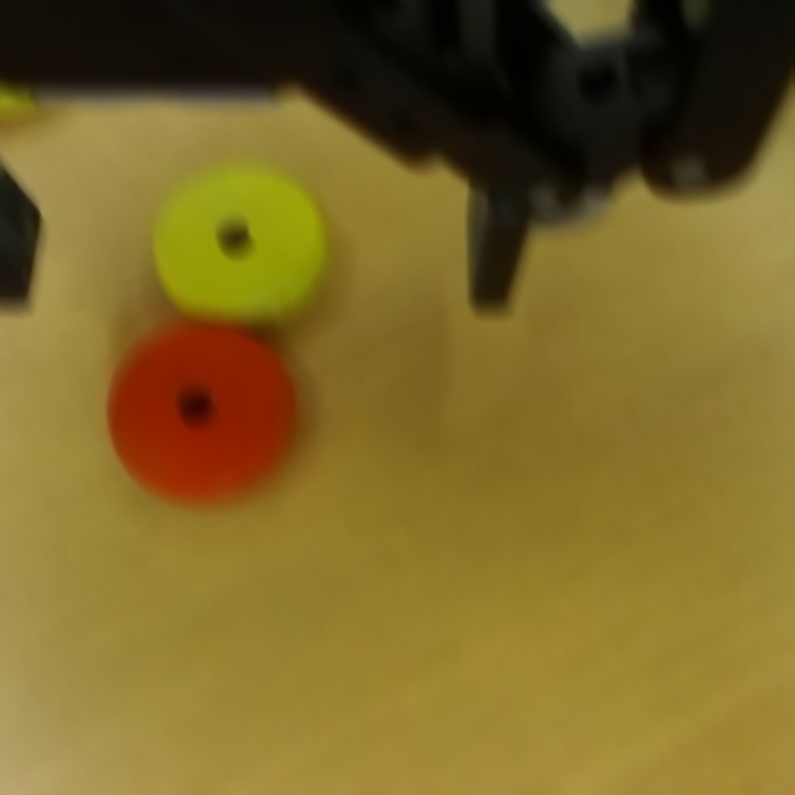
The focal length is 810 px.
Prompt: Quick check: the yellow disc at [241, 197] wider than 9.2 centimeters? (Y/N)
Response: N

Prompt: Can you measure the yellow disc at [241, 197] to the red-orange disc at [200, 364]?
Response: 4 centimeters

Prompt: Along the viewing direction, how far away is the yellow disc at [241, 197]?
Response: 18 centimeters

